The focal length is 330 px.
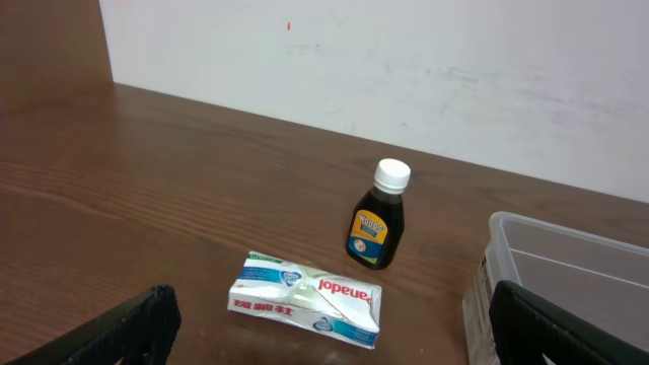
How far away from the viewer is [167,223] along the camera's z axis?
1.154 ft

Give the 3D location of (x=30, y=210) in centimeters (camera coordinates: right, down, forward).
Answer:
(-30.6, 2.8, 33.7)

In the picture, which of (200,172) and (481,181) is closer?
(200,172)

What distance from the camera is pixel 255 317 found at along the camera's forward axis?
0.274m

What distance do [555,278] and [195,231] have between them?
349mm

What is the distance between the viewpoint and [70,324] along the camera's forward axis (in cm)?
24.5

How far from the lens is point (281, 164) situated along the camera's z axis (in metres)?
0.494

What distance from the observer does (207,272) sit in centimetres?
30.6

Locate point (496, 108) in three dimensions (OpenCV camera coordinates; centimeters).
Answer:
(28.2, -12.4, 54.7)

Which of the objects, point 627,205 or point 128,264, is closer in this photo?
point 128,264

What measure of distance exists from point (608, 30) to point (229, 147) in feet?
1.898

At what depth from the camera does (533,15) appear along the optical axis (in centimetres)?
47.3

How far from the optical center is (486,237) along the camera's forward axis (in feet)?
1.373

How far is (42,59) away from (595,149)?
92.5 centimetres

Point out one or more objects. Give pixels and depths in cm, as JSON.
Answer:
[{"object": "white cap", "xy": [392, 176], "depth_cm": 28.9}, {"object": "white Panadol packet", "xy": [307, 298], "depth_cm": 25.9}]

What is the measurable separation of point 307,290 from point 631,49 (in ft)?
1.873

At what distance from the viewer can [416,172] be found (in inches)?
21.17

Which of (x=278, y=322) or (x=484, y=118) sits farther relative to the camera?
(x=484, y=118)
